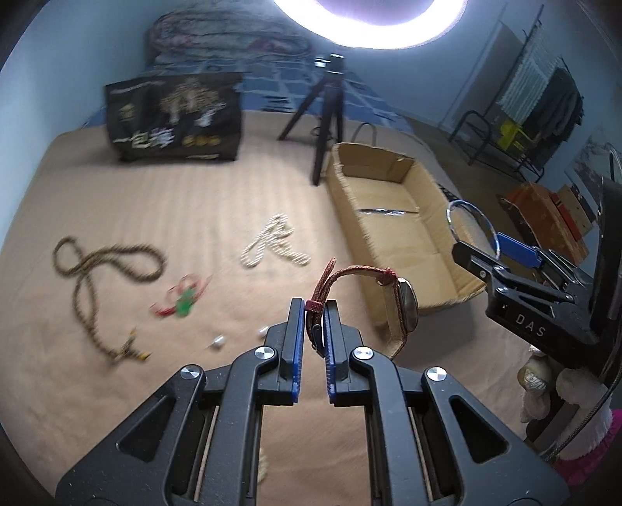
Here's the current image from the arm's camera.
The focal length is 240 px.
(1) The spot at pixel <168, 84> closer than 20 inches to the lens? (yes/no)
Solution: Yes
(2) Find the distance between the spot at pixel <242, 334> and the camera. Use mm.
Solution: 217 millimeters
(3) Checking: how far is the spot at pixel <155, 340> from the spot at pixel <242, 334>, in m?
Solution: 0.09 meters
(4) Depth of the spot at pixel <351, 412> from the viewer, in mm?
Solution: 195 millimeters
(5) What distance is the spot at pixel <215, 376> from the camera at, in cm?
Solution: 7 centimeters
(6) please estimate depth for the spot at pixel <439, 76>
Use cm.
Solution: 136 centimeters
